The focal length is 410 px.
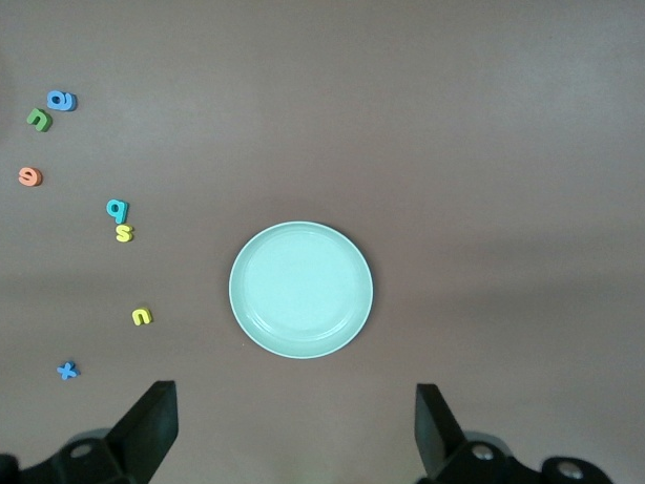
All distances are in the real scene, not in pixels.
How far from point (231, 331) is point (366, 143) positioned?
33.4cm

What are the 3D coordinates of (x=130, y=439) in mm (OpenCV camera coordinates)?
(-54, 56, 114)

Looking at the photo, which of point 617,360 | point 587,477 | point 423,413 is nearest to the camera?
point 587,477

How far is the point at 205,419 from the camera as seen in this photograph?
2.091 feet

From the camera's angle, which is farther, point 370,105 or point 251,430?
point 251,430

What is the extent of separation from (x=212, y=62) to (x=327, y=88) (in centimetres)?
15.4

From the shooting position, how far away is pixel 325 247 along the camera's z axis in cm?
56.6

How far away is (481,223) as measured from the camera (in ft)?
1.82

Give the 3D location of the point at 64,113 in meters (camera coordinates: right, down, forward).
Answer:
(-0.351, -0.175, 0.554)

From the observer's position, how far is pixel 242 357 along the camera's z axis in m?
0.61

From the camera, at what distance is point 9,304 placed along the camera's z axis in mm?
614

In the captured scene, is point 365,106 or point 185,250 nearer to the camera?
point 365,106

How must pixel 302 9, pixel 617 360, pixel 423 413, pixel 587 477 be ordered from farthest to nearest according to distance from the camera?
pixel 617 360, pixel 302 9, pixel 423 413, pixel 587 477

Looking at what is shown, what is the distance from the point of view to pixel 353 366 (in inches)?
23.91

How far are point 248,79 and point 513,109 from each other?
34.8 centimetres

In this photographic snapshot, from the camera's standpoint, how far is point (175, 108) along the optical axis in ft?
1.79

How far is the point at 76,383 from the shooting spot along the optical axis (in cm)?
63.6

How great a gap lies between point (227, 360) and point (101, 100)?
0.41 meters

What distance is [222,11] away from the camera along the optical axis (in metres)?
0.52

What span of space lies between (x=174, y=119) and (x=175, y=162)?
0.187ft

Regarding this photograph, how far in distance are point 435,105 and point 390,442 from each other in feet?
1.65

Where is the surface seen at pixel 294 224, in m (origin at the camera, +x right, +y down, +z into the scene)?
(-0.037, -0.024, 0.547)

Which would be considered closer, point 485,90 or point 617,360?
point 485,90
